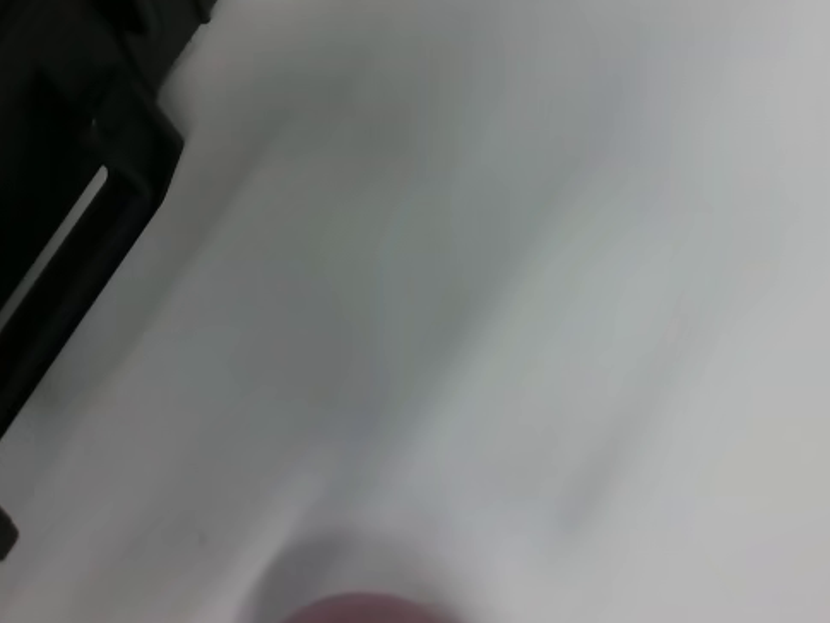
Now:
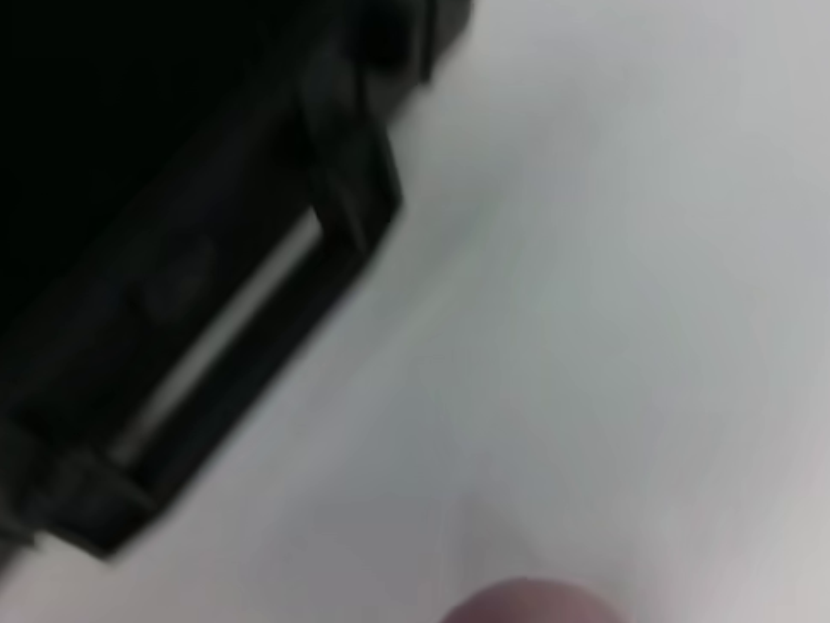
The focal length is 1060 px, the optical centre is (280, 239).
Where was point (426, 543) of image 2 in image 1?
[237, 446]
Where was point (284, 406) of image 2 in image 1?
[99, 340]
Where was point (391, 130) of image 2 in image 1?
[176, 69]
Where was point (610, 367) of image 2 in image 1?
[387, 270]
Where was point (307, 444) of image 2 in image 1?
[123, 372]
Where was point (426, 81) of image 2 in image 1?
[203, 19]
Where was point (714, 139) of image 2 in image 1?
[469, 49]
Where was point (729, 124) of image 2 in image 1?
[482, 33]
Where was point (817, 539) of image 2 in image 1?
[572, 400]
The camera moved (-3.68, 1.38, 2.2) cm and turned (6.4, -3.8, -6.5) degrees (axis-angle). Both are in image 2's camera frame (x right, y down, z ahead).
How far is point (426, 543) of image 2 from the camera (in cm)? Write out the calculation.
Same point in image 1: (237, 446)
Lens distortion: small
Corrected for the turn = (237, 446) rotated by (-6.4, 3.8, 6.5) degrees = (276, 569)
Shift in x = 276 - 426 = -150 px
Pixels from centre = 276 - 280 = -4 px
Depth = (focal length * move right - pixels from centre * move ahead) / shift = (1060 * (-3.68) - (-4) * 2.2) / (-150) = (-3900.8 - (-8.8)) / (-150) = -3892 / (-150) = 25.9 cm
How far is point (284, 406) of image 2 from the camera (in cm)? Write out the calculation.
Same point in image 1: (99, 340)
Lens distortion: small
Corrected for the turn = (99, 340) rotated by (-6.4, 3.8, 6.5) degrees = (151, 442)
Shift in x = 151 - 284 = -133 px
Pixels from centre = 151 - 280 = -129 px
Depth = (focal length * move right - pixels from centre * move ahead) / shift = (1060 * (-3.68) - (-129) * 2.2) / (-133) = (-3900.8 - (-283.8)) / (-133) = -3617 / (-133) = 27.2 cm
